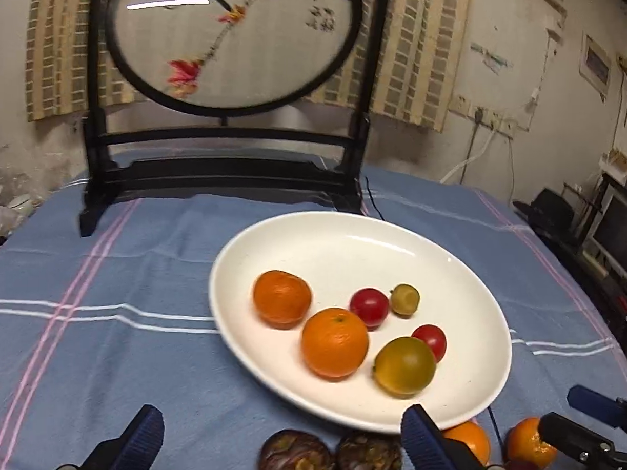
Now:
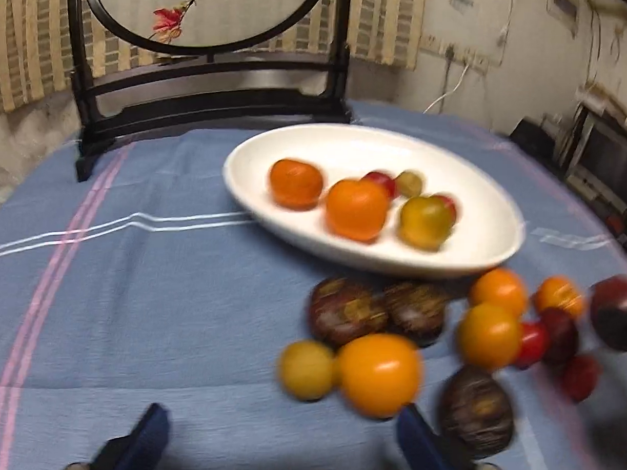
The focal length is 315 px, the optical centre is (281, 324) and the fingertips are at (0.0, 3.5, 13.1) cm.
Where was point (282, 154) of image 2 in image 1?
[277, 252]
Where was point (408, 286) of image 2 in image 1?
[365, 443]
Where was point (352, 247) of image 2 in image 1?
[317, 398]
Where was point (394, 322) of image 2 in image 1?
out of view
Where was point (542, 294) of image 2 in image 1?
[516, 439]
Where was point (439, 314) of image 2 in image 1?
out of view
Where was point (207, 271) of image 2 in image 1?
[180, 391]
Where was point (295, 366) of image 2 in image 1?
out of view
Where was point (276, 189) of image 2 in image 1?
[258, 307]
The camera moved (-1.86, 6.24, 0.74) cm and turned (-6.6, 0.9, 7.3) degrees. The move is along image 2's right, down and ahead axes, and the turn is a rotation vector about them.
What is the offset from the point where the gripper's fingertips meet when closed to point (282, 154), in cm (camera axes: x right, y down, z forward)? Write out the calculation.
In image 1: (277, 252)
Lens distortion: too large to triangulate
Depth ≈ 28.3 cm
Right of the camera ≈ 0.1 cm
Down from the camera ≈ -17.0 cm
Offset = (right, down, depth) - fingertips = (0.1, -17.0, 28.3) - (0.0, 3.5, 13.1) = (0.1, -20.5, 15.2) cm
Between the fingers? no
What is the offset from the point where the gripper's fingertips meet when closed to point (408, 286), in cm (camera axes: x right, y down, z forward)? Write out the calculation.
In image 1: (365, 443)
Lens distortion: too large to triangulate
Depth ≈ 16.5 cm
Right of the camera ≈ 7.1 cm
Down from the camera ≈ -2.1 cm
Offset = (right, down, depth) - fingertips = (7.1, -2.1, 16.5) - (0.0, 3.5, 13.1) = (7.1, -5.6, 3.4) cm
Between the fingers? no
